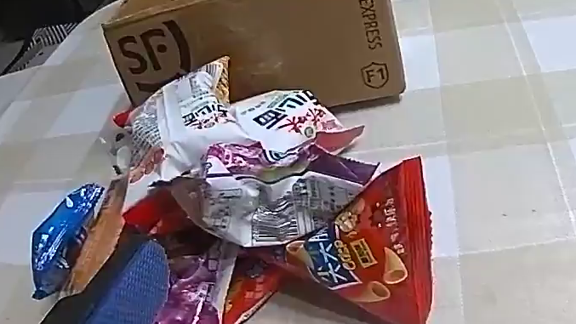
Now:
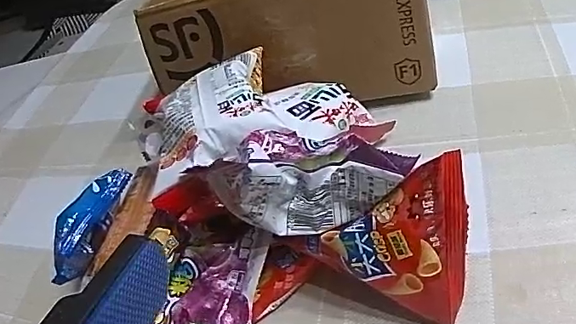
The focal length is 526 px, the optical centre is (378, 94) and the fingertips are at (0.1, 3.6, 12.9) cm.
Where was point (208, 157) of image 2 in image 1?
[175, 170]
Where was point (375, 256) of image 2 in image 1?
[340, 264]
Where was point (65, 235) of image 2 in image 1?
[42, 251]
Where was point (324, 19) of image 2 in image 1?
[289, 27]
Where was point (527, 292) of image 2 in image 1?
[496, 296]
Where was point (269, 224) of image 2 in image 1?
[233, 236]
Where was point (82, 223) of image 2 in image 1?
[57, 238]
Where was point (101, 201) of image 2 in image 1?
[75, 215]
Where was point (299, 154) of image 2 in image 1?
[259, 166]
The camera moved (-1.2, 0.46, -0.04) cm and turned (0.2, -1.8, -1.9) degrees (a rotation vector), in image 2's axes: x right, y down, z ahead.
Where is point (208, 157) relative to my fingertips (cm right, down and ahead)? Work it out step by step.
Same point in image 1: (175, 170)
Lens distortion: too large to triangulate
Estimated depth ≈ 27.1 cm
Right of the camera ≈ -9.2 cm
Down from the camera ≈ 3.4 cm
From the fingertips = (right, down, depth) − fingertips = (-9.2, 3.4, 27.1) − (0.1, 3.6, 12.9) = (-9.3, -0.2, 14.2) cm
Between the fingers? no
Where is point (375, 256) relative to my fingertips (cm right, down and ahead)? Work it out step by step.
Same point in image 1: (340, 264)
Lens distortion: too large to triangulate
Estimated depth ≈ 24.2 cm
Right of the camera ≈ -0.2 cm
Down from the camera ≈ 7.7 cm
From the fingertips = (right, down, depth) − fingertips = (-0.2, 7.7, 24.2) − (0.1, 3.6, 12.9) = (-0.3, 4.1, 11.3) cm
Between the fingers? no
